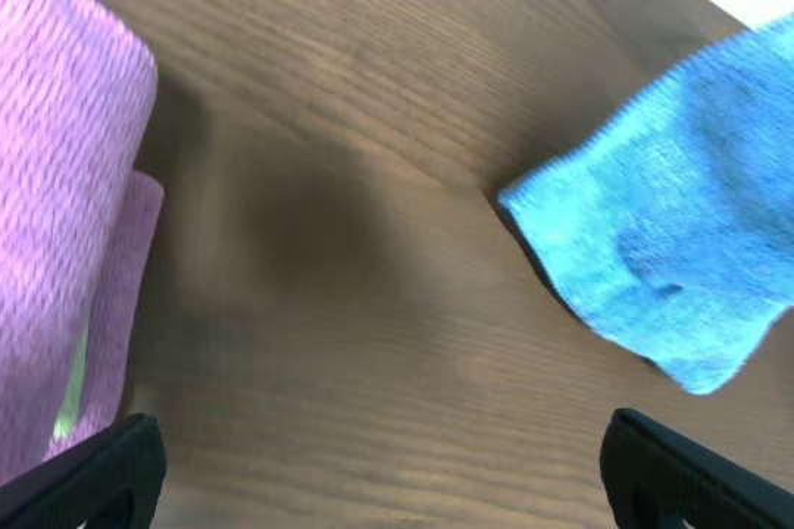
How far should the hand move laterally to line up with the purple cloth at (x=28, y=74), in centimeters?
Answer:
8.2 centimeters to the left
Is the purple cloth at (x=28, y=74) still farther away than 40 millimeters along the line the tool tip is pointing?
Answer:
yes
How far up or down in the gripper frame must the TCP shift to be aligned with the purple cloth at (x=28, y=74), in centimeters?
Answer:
6.4 centimeters up
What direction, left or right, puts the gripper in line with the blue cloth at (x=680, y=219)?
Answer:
right
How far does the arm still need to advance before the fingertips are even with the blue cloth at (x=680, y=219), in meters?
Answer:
0.163 meters
